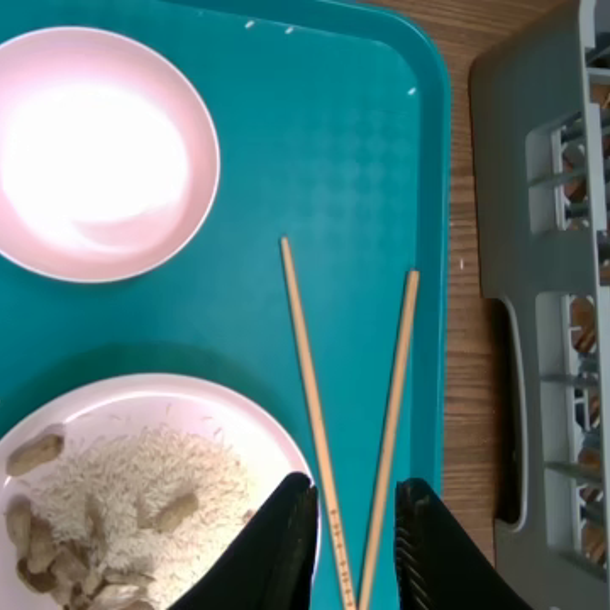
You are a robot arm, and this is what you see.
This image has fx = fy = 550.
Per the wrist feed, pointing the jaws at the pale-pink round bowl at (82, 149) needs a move up.
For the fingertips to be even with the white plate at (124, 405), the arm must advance 17 cm.
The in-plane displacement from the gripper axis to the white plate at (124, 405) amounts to 13 cm left and 11 cm down.
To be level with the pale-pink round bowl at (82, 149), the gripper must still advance 22 cm.
